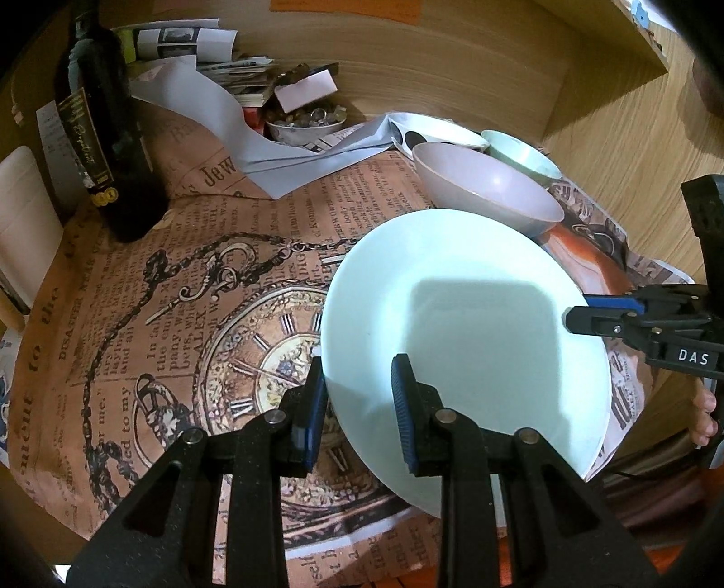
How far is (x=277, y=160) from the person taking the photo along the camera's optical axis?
27.6 cm

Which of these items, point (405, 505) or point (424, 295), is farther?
point (424, 295)

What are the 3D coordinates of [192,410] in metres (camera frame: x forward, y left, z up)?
(0.116, 0.089, -0.062)

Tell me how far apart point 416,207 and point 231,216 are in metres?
0.176

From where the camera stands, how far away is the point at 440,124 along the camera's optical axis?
372 millimetres

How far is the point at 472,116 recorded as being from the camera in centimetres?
39.2

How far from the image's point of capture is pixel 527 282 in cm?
17.4

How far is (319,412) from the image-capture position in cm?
8.6

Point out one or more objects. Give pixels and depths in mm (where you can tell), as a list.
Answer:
- white box [306, 88]: 265 mm
- dark bottle [104, 136]
- mauve bowl [489, 190]: 285 mm
- pale green plate [462, 335]: 153 mm

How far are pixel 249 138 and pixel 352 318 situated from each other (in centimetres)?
25.4

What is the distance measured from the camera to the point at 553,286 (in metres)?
0.166

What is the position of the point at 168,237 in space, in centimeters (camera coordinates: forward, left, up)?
(19.4, 16.7, 4.6)

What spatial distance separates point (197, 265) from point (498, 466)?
212 millimetres

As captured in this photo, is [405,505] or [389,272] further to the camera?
[389,272]

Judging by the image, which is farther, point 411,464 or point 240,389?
point 240,389

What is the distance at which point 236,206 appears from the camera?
227mm

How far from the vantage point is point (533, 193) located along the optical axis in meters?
0.253

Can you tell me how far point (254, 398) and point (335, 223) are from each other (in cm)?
15.8
